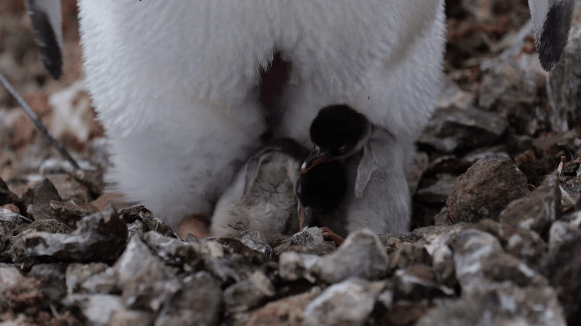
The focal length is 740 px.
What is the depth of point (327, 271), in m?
0.39
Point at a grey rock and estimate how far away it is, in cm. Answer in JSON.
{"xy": [82, 240], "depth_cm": 41.6}
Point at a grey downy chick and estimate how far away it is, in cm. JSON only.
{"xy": [363, 170], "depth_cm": 55.4}
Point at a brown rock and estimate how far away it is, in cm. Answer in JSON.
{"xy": [485, 190], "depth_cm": 45.2}
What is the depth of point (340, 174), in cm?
56.8
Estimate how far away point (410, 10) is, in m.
0.51
